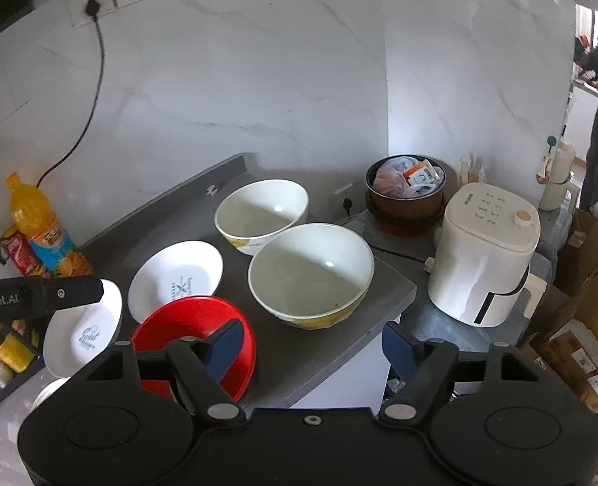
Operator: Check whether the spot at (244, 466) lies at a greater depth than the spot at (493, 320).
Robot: no
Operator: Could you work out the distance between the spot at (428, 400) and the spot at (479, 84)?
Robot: 880 millimetres
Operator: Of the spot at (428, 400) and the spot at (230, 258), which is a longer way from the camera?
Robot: the spot at (230, 258)
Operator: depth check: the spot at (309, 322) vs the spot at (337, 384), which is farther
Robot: the spot at (337, 384)
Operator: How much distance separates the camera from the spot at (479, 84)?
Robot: 635 millimetres
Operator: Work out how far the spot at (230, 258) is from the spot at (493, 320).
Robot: 566 millimetres
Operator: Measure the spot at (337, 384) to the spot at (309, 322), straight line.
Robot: 158 millimetres
